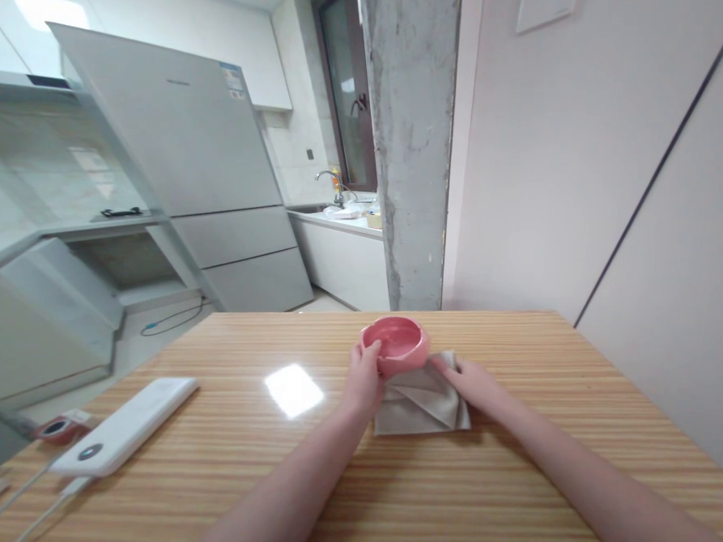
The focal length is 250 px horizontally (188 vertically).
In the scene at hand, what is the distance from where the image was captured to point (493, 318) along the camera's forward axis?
0.537 meters

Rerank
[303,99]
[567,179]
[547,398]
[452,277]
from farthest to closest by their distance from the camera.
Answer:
[303,99] → [452,277] → [567,179] → [547,398]

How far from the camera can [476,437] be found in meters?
0.305

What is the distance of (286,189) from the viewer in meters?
2.459

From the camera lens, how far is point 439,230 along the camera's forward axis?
0.659 m

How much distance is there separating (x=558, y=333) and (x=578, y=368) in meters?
0.111

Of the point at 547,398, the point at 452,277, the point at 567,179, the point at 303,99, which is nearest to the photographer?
the point at 547,398

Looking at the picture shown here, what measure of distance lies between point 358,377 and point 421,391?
0.366 ft

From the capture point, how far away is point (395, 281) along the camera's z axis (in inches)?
37.87

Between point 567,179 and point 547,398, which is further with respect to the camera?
point 567,179

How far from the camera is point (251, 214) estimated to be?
147.6 cm

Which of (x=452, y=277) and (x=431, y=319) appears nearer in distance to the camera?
(x=431, y=319)

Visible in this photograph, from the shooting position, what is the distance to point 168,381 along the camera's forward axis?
0.464 m

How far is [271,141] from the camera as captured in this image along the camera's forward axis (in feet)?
7.600

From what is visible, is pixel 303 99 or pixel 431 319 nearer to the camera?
pixel 431 319

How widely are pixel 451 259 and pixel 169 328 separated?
7.160ft

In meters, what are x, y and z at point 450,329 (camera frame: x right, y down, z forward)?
(0.195, 0.169, 0.517)

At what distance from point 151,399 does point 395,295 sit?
753 mm

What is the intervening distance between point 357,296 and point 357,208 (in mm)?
685

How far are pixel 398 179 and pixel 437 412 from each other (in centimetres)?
70.2

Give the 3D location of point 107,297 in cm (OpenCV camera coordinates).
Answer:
(-168.5, 24.2, 199.2)

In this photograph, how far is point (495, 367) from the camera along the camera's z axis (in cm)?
40.4

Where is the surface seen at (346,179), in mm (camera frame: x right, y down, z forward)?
(-101, -971, 2078)
